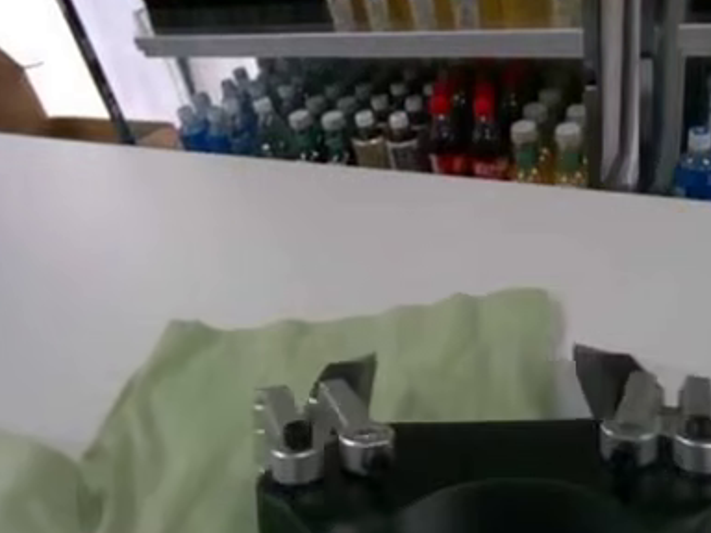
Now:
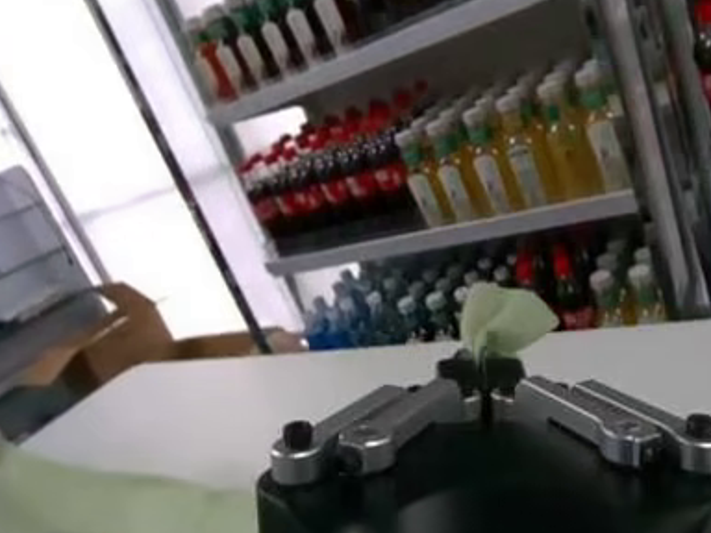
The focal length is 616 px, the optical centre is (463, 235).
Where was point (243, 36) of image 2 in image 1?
out of view
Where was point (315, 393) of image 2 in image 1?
[98, 201]
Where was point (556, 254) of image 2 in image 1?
[479, 92]
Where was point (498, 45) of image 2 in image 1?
out of view
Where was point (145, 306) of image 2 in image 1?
[11, 69]
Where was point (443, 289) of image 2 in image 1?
[344, 110]
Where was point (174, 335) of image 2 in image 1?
[48, 112]
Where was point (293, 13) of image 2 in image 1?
out of view
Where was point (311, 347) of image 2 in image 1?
[187, 146]
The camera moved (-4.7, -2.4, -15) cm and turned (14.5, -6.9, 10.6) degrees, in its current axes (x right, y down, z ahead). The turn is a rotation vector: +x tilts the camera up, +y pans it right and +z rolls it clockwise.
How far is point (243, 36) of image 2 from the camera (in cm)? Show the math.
Match in image 1: out of view, so can't triangulate
Depth by eye ~ 123.3 cm
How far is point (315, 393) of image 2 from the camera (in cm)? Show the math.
Match in image 1: (98, 201)
Lens distortion: small
Without the rotation = (98, 201) rotated by (-14.5, 6.9, -10.6) degrees = (197, 415)
Parallax in x = 197 - 315 = -118 px
Pixels from centre = 197 - 463 = -266 px
Depth = (focal length * move right - pixels from centre * move ahead) / parallax = (616 * (-4.7) - (-266) * (-15)) / (-118) = (-2895.2 - 3990) / (-118) = -6885.2 / (-118) = 58.3 cm
